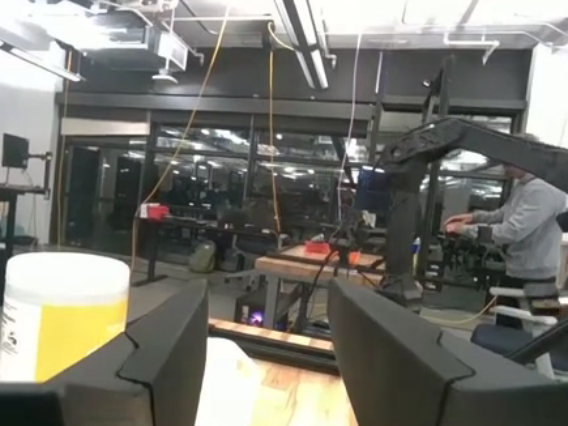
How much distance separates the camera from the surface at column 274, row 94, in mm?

5016

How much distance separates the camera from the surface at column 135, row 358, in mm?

62

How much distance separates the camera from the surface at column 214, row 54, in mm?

5154

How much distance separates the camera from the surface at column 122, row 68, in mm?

5314

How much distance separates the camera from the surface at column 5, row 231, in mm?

3442

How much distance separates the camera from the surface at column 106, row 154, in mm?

5201

